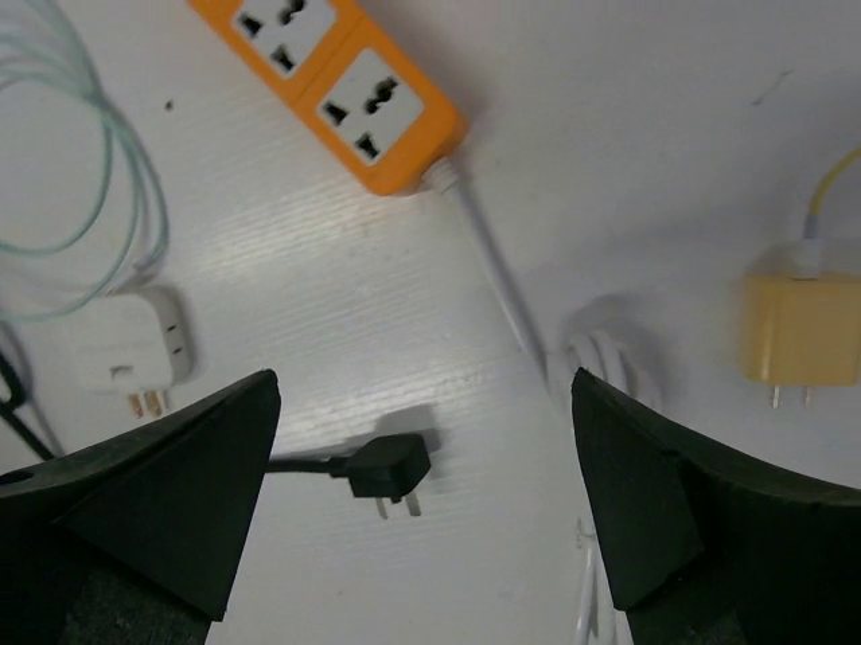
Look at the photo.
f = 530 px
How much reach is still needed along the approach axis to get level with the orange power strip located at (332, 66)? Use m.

About 0.130m.

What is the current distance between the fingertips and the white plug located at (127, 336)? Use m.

About 0.214m.

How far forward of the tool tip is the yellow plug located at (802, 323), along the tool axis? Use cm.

About 5.1cm.

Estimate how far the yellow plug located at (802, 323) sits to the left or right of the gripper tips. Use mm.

Right 147mm.

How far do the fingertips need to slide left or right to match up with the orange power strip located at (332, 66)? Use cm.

Left 3.9cm.

